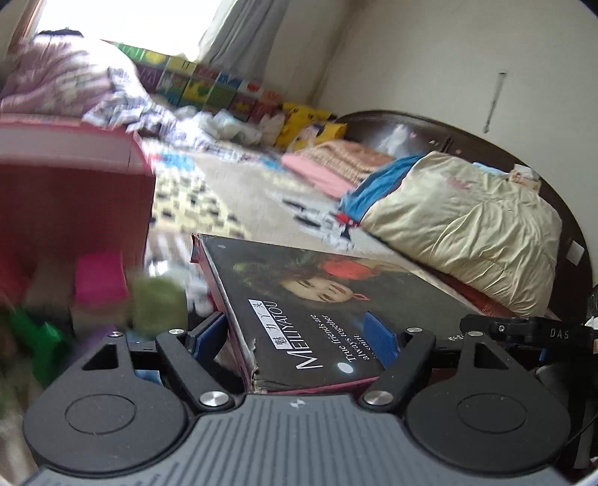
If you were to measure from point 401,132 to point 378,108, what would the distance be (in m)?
0.317

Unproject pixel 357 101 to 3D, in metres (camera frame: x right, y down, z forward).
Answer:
(0.414, -1.006, 1.693)

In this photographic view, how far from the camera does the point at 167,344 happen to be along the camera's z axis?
0.271 feet

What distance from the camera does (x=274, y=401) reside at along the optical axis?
6.0cm

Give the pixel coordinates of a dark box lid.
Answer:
(321, 299)

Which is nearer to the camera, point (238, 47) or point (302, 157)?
point (302, 157)

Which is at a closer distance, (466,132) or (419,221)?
(419,221)

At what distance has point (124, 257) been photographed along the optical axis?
0.705 ft

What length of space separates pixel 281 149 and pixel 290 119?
26.6cm

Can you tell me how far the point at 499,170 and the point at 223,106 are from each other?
5.399ft

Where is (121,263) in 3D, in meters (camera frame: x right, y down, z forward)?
(-0.136, 0.011, 0.187)

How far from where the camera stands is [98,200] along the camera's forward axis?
176mm

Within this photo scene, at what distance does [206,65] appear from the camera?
4.581 feet

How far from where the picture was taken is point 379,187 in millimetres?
843

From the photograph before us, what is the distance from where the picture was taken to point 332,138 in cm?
150.7

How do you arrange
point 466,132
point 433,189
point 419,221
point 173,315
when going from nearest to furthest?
point 173,315, point 419,221, point 433,189, point 466,132

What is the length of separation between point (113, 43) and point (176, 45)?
15.89 inches

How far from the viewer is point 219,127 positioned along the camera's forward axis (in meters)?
1.337
